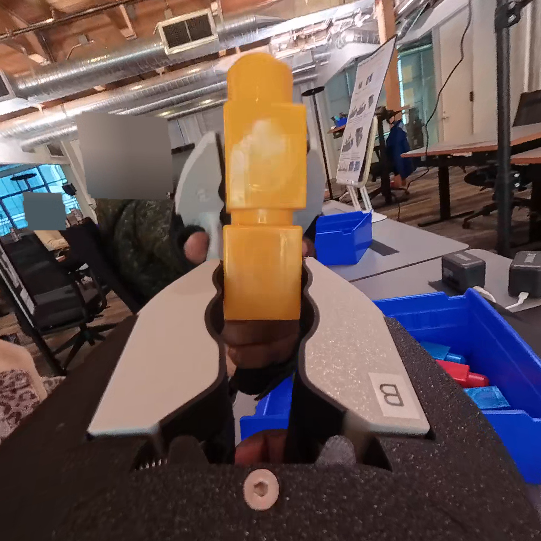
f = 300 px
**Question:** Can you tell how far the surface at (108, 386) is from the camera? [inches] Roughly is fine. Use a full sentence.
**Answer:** The distance between the lens and the surface at (108, 386) is 3 in.

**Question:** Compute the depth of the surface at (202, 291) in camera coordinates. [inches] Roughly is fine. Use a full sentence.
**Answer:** The surface at (202, 291) has a depth from the camera of 4 in.

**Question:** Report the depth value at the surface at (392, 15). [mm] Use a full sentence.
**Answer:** The surface at (392, 15) is at a depth of 4623 mm.

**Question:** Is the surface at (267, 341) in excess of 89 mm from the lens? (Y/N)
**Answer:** Y

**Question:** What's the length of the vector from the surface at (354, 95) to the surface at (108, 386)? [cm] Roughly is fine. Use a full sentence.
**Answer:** In the real scene, the surface at (354, 95) and the surface at (108, 386) are separated by 144 cm, point to point.

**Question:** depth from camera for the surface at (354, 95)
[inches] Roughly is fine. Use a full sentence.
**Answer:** The camera sees the surface at (354, 95) at a depth of 49 in.

